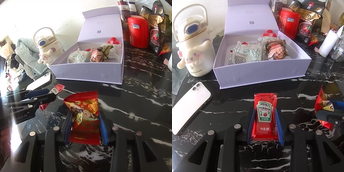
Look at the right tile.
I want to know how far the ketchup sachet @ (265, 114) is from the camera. 12.0cm
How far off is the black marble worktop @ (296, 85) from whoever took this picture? 20.2cm
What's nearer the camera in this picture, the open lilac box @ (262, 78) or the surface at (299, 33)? the open lilac box @ (262, 78)
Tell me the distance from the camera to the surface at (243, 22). 29.6cm
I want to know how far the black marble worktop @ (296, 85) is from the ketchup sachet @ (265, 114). 12.4cm
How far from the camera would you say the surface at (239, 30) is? 28.9cm
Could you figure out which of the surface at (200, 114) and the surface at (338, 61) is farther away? the surface at (338, 61)
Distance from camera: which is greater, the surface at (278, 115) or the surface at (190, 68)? the surface at (190, 68)
